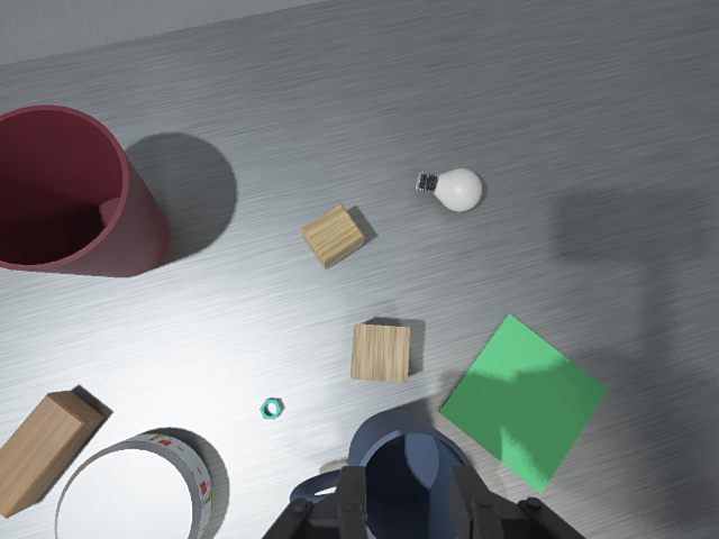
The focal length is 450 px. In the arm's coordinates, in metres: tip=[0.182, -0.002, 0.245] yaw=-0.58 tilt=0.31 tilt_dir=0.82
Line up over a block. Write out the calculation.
Block: at (380, 353)
Going straight down, the gripper lands at: (371, 425)
Gap right in the image ≈ 0.004 m
Gap up in the image ≈ 0.049 m
Image right, in the arm's axes = (cos(yaw), sin(yaw)) = (cos(-0.58), sin(-0.58)) = (0.836, -0.548)
Image up, in the arm's axes = (-sin(yaw), cos(yaw)) = (0.548, 0.836)
Move = gap right × image right + gap up × image up = 0.004 × (0.836, -0.548) + 0.049 × (0.548, 0.836) = (0.030, 0.039) m
Goal = tip + move = (0.182, -0.002) + (0.030, 0.039) = (0.212, 0.037) m
Distance to move = √(0.030² + 0.039²) = 0.049 m
Lined up before moving (within 0.02 m)? 0.049 ≥ 0.02, so no
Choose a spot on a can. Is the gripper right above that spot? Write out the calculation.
Can: at (137, 493)
Going straight down, the gripper lands at: (371, 425)
Gap right in the image ≈ -0.143 m
Gap up in the image ≈ -0.032 m
Image right, in the arm's axes = (cos(yaw), sin(yaw)) = (cos(-0.58), sin(-0.58)) = (0.836, -0.548)
Image up, in the arm's axes = (-sin(yaw), cos(yaw)) = (0.548, 0.836)
Move = gap right × image right + gap up × image up = -0.143 × (0.836, -0.548) + (-0.032) × (0.548, 0.836) = (-0.137, 0.052) m
Goal = tip + move = (0.182, -0.002) + (-0.137, 0.052) = (0.045, 0.050) m
Distance to move = √((-0.137)² + 0.052²) = 0.147 m
Lined up (within 0.02 m)? 0.147 ≥ 0.02, so no
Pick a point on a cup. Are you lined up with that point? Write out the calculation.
Cup: at (73, 198)
Going straight down, the gripper lands at: (371, 425)
Gap right in the image ≈ -0.204 m
Gap up in the image ≈ 0.154 m
Image right, in the arm's axes = (cos(yaw), sin(yaw)) = (cos(-0.58), sin(-0.58)) = (0.836, -0.548)
Image up, in the arm's axes = (-sin(yaw), cos(yaw)) = (0.548, 0.836)
Move = gap right × image right + gap up × image up = -0.204 × (0.836, -0.548) + 0.154 × (0.548, 0.836) = (-0.086, 0.241) m
Goal = tip + move = (0.182, -0.002) + (-0.086, 0.241) = (0.096, 0.239) m
Distance to move = √((-0.086)² + 0.241²) = 0.256 m
Lined up (within 0.02 m)? 0.256 ≥ 0.02, so no
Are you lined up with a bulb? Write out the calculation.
Bulb: at (453, 188)
Going straight down, the gripper lands at: (371, 425)
Gap right in the image ≈ 0.058 m
Gap up in the image ≈ 0.165 m
Image right, in the arm's axes = (cos(yaw), sin(yaw)) = (cos(-0.58), sin(-0.58)) = (0.836, -0.548)
Image up, in the arm's axes = (-sin(yaw), cos(yaw)) = (0.548, 0.836)
Move = gap right × image right + gap up × image up = 0.058 × (0.836, -0.548) + 0.165 × (0.548, 0.836) = (0.139, 0.106) m
Goal = tip + move = (0.182, -0.002) + (0.139, 0.106) = (0.321, 0.104) m
Distance to move = √(0.139² + 0.106²) = 0.175 m
Lined up (within 0.02 m)? 0.175 ≥ 0.02, so no
